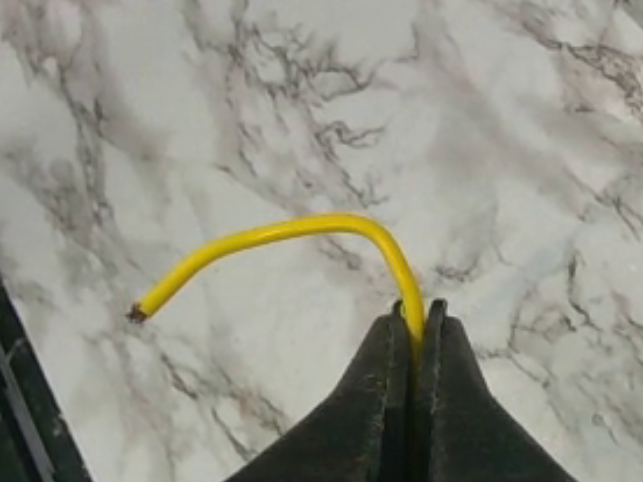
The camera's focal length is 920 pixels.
Of the two, the point at (x=394, y=208) and the point at (x=175, y=238), the one nearest the camera is the point at (x=394, y=208).
The vector from the point at (x=175, y=238) to the point at (x=168, y=238) has a length of 0.005 m.
The distance from the camera to the point at (x=168, y=238) comes out to 0.462 m.
